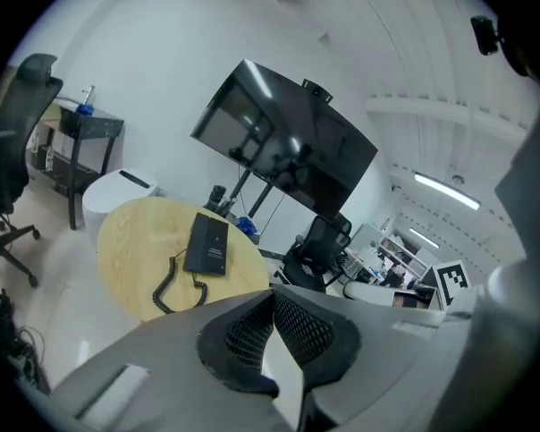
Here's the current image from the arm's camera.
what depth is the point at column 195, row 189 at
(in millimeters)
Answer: 1114 mm
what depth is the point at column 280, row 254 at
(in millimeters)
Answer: 2059 mm
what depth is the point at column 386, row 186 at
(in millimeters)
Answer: 2550 mm
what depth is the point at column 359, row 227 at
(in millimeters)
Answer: 2813 mm
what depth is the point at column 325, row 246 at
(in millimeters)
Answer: 1405 mm
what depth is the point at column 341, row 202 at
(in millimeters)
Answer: 898 mm
